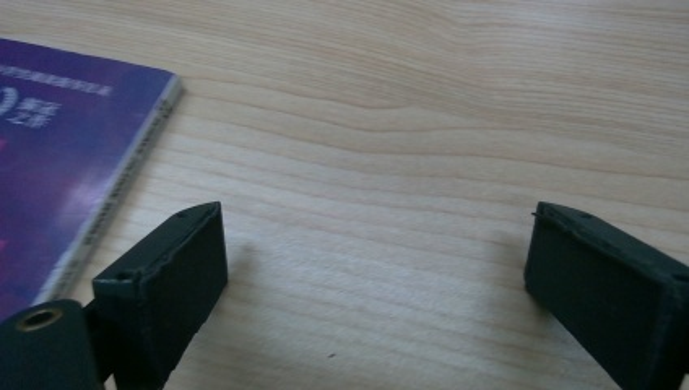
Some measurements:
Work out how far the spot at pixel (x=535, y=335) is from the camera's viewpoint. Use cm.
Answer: 9.7 cm
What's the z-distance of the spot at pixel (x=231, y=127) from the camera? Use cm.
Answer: 12.6 cm
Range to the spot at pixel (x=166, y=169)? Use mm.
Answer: 119 mm
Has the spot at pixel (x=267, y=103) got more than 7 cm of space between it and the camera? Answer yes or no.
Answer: Yes
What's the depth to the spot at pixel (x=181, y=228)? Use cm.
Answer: 7.3 cm
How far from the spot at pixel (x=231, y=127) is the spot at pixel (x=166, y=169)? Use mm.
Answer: 26 mm
